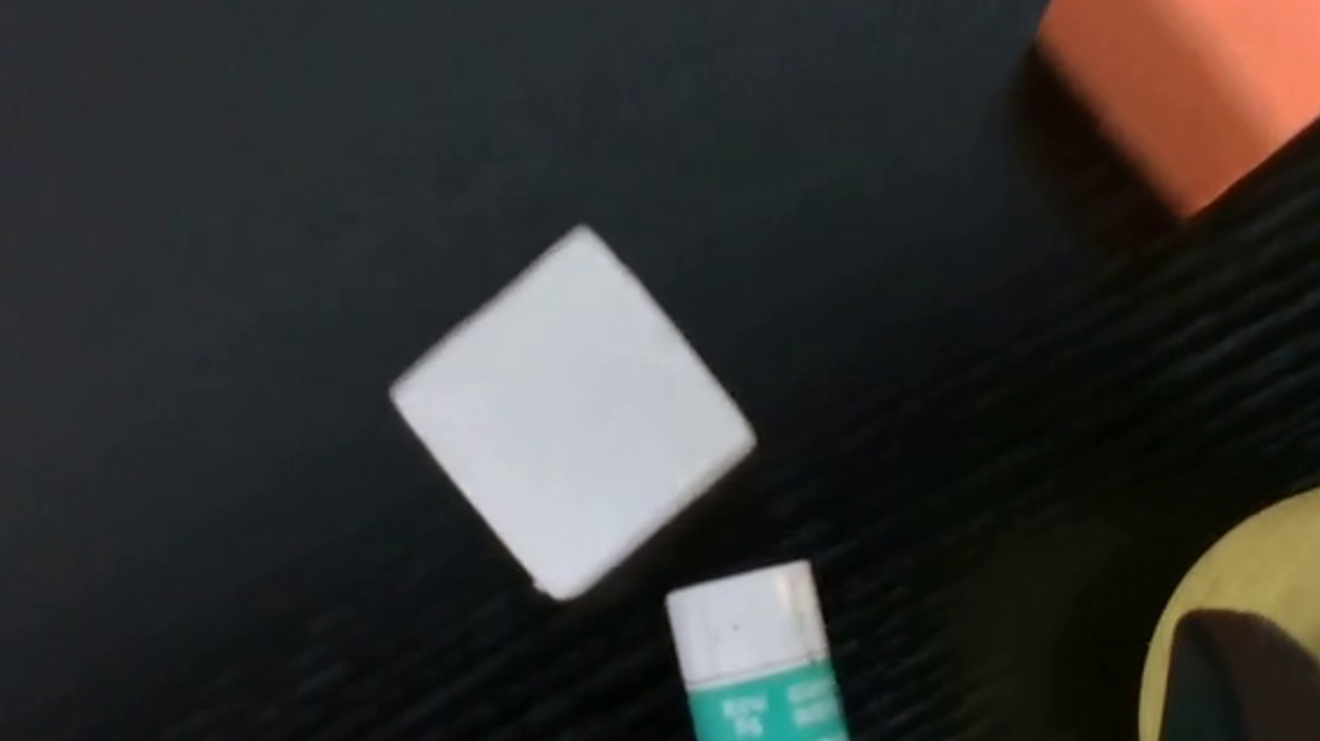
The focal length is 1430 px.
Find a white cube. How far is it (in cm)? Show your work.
Position in the image: (572, 415)
Edge pixels: (484, 306), (663, 525)
Span in the image = √((663 − 484)² + (525 − 306)²) = 283 px
Physical span ≈ 4.4 cm
Depth = focal length × physical span ÷ span in the image = 1430 × 4.4 ÷ 283 = 22.2 cm
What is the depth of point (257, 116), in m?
0.24
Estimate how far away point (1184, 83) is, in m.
0.21
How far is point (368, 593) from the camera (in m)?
0.23
